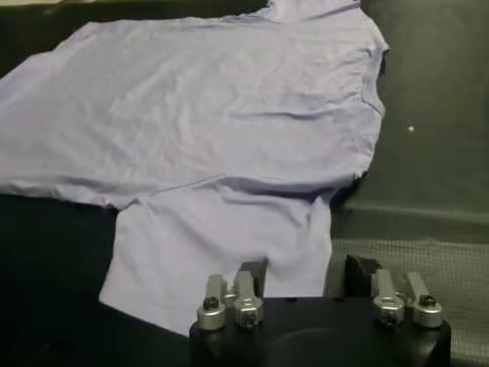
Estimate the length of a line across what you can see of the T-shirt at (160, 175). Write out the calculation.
Physical span ≈ 37.1 cm
Edges: (7, 194), (374, 149)
Apparent span = sqrt((374 - 7)^2 + (194 - 149)^2) = 370 px
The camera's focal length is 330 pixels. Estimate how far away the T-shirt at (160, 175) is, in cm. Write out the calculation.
Distance = focal length * physical span / apparent span = 330 * 37.1 / 370 = 33.1 cm
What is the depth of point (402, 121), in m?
0.32
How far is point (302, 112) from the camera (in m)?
0.33
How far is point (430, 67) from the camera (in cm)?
35.7
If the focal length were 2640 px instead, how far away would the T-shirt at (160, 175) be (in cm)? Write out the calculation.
Distance = focal length * physical span / apparent span = 2640 * 37.1 / 370 = 264.7 cm
